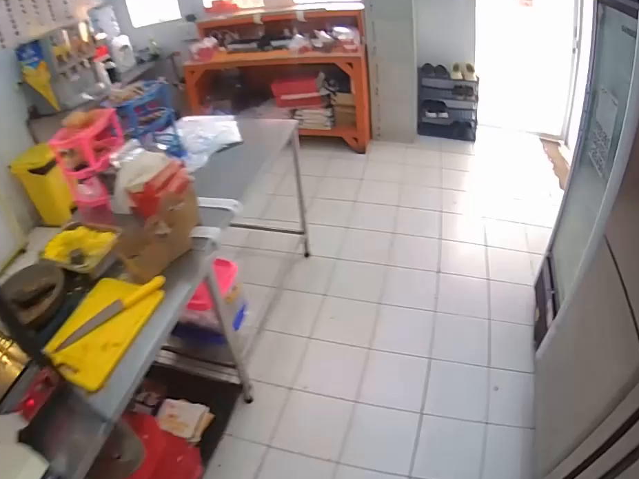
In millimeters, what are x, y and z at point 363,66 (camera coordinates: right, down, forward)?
(386, -1361, 3151)

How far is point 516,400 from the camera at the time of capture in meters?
1.71

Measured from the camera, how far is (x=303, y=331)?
209.3 centimetres

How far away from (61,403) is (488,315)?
2046mm

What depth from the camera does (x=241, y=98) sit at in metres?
3.63

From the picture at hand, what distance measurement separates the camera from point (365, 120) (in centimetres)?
340.4

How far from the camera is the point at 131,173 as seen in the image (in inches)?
54.34

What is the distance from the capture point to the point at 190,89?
12.222 feet

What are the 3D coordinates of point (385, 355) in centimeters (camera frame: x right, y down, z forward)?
(33.9, 56.2, 202.0)

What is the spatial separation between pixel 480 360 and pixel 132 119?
194.6 centimetres

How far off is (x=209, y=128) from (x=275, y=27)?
6.516 ft

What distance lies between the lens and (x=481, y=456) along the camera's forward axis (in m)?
1.50

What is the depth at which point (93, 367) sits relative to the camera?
922 millimetres

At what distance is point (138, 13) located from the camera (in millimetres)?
3610

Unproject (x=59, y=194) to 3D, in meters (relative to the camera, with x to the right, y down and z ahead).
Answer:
(-1.980, -0.386, 2.808)

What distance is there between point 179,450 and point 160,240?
28.33 inches
